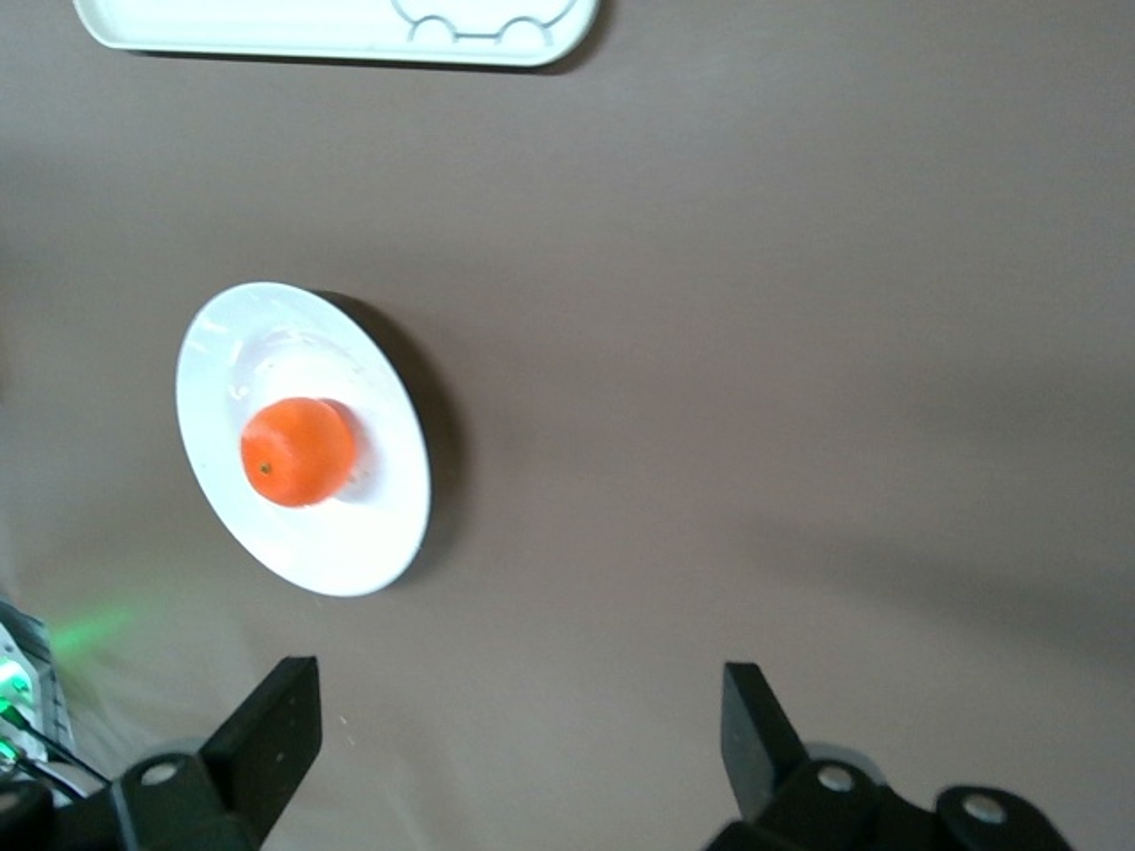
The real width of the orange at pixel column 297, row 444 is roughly 3 inches.
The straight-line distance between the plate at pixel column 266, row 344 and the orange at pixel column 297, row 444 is 3 inches.
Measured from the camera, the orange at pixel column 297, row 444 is 17 inches away.
